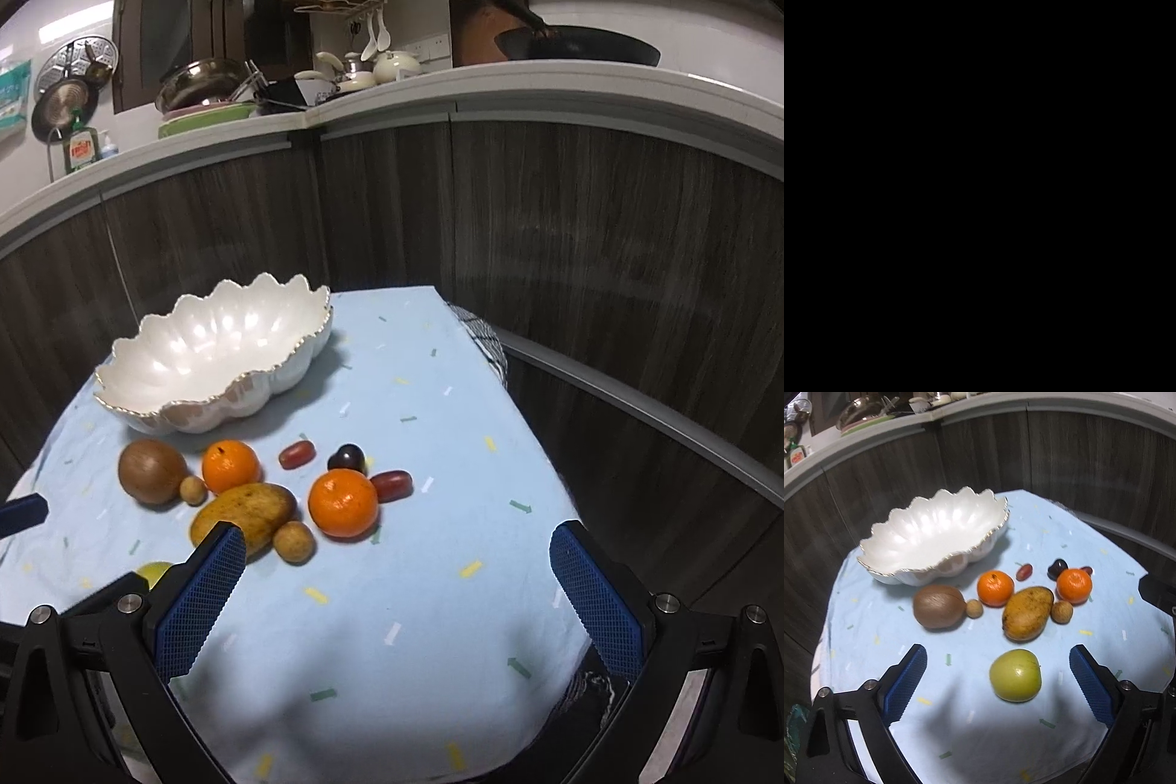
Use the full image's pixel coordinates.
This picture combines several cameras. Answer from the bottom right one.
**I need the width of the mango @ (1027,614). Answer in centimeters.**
4.6cm or so.

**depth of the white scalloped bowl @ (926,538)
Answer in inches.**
14.6in or so.

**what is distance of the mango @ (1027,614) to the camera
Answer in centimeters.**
Roughly 18.4cm.

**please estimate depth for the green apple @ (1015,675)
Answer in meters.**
About 0.138m from the camera.

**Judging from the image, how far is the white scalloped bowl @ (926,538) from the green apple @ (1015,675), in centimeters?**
I get 33.8cm.

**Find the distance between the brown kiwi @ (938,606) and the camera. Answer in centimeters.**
19.7cm.

